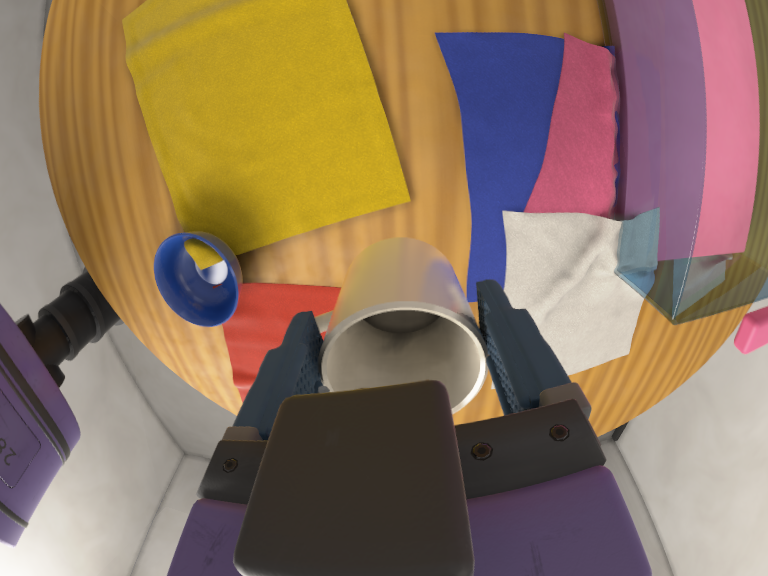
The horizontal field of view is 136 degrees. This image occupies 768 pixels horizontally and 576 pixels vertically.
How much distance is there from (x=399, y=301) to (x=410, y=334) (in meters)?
0.106

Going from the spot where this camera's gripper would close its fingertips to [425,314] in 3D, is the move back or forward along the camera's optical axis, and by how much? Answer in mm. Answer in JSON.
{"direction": "forward", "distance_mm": 66}

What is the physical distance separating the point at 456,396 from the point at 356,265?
0.301 feet

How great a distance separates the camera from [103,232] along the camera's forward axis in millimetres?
338

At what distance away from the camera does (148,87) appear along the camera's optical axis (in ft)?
0.821

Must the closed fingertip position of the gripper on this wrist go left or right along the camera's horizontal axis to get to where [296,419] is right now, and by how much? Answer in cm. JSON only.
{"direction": "left", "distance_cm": 2.2}

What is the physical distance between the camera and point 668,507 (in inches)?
37.87

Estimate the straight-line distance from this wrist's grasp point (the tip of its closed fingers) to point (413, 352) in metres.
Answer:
0.062

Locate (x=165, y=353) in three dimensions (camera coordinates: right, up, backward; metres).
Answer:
(-0.356, -0.107, -0.436)

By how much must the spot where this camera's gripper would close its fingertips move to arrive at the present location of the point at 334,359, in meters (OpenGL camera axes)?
(-0.032, -0.021, -0.006)

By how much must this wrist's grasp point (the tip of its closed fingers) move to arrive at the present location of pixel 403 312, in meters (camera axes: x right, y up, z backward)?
(0.007, -0.001, -0.066)

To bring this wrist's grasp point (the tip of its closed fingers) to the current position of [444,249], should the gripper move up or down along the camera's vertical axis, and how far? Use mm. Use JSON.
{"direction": "up", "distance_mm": 57}

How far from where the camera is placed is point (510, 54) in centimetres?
24.3

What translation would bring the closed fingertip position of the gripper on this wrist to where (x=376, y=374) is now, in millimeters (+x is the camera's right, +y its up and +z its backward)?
(-11, -36, -34)

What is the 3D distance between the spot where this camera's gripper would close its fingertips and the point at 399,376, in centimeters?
5.3

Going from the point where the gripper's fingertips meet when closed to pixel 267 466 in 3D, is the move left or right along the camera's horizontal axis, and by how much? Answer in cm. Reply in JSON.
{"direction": "left", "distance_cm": 2.5}

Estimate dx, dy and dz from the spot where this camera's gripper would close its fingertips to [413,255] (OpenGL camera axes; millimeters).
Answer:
(9, 33, -15)

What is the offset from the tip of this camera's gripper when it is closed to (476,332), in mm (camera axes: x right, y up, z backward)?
(33, -3, 25)

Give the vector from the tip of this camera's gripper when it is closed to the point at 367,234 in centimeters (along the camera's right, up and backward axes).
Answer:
(-2.4, 7.2, -18.0)

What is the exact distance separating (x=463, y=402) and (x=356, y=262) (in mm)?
100
